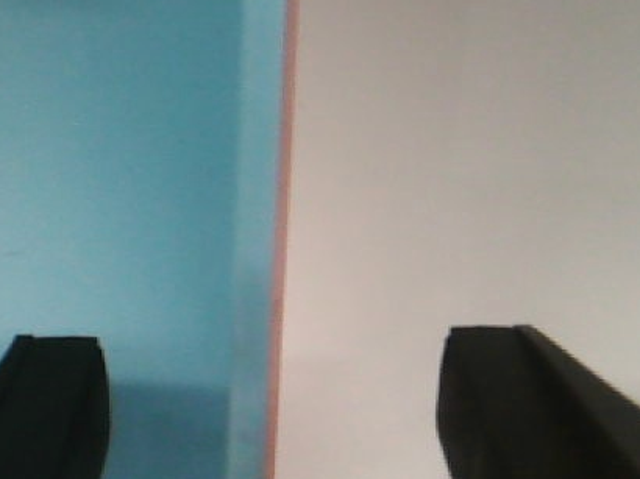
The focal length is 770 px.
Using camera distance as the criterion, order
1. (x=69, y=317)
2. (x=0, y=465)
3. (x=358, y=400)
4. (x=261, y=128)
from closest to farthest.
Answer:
1. (x=0, y=465)
2. (x=261, y=128)
3. (x=69, y=317)
4. (x=358, y=400)

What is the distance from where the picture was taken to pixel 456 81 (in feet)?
0.625

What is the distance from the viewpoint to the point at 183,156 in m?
0.197

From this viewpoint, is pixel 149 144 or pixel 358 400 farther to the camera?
pixel 358 400

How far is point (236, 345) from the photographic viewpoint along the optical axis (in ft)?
0.645

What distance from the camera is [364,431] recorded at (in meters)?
0.241

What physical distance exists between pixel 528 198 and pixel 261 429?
88mm

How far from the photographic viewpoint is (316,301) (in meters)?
0.219

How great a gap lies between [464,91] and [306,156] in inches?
1.67

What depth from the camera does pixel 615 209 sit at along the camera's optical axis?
0.201 metres

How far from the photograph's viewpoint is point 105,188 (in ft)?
0.637

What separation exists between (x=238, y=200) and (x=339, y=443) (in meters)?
0.092

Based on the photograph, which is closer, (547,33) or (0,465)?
(0,465)

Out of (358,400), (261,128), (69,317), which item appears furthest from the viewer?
(358,400)

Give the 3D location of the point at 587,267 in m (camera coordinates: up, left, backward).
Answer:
(-0.007, -0.067, -0.204)

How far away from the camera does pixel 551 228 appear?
20.2 centimetres

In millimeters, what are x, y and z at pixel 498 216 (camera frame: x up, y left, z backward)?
(6, -45, -202)

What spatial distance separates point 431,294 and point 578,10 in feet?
0.270

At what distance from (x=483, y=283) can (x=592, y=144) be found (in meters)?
0.045

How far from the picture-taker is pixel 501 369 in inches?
4.13

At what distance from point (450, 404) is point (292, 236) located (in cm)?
9.9

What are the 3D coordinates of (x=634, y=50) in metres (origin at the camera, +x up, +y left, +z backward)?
(0.045, -0.074, -0.187)
